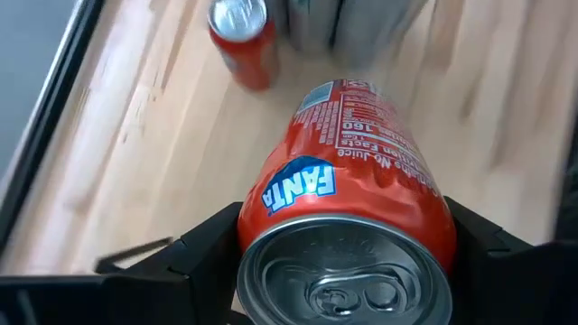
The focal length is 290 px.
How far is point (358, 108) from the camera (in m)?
0.096
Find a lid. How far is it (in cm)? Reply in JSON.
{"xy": [336, 270], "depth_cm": 7.2}
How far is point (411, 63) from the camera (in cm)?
43.5
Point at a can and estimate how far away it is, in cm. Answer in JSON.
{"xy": [346, 225], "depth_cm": 6.4}
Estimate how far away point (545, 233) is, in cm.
40.1
